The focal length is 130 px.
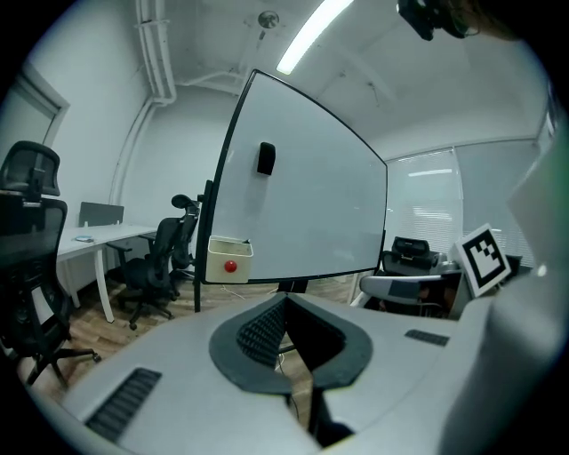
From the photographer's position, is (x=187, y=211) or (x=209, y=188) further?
(x=187, y=211)

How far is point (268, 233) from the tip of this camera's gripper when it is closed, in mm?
376

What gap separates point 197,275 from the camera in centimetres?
36.3

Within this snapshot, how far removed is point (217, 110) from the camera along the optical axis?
5.802 ft

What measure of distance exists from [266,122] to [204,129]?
215.3 cm

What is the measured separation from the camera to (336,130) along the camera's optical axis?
0.621 m

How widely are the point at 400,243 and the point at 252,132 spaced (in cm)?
136.8

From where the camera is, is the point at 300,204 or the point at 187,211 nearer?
the point at 300,204

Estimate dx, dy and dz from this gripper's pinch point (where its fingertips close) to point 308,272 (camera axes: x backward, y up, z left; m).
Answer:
(-0.474, -0.151, -0.104)

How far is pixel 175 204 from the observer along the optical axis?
94.2 cm

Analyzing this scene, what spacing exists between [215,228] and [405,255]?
1384 millimetres

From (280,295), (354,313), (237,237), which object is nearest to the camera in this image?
(354,313)

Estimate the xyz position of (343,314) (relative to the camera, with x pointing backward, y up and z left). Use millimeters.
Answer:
(-65, -50, -34)

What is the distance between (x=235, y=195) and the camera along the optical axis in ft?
1.351

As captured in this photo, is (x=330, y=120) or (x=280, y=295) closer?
(x=280, y=295)

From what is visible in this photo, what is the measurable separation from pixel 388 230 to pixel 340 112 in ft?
8.524

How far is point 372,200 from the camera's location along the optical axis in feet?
2.711

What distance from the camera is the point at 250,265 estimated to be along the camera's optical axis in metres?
0.352

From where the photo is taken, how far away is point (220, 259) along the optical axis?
310 mm

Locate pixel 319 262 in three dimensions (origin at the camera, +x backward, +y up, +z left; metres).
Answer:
(-0.613, -0.167, -0.168)

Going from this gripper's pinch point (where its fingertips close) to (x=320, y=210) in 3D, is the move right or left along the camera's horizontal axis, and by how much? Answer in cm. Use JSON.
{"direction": "right", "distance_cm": 15.6}

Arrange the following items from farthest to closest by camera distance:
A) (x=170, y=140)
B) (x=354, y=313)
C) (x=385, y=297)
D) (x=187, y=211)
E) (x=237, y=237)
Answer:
(x=170, y=140)
(x=187, y=211)
(x=237, y=237)
(x=385, y=297)
(x=354, y=313)

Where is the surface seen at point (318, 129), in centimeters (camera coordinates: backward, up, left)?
(-55.9, 47.9, -16.8)

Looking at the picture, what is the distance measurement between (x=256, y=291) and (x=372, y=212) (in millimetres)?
1889

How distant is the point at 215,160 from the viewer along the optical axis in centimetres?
188.6

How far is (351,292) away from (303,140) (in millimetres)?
1832

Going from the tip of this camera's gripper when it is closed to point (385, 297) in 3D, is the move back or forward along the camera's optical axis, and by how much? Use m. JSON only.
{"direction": "forward", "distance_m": 0.023}
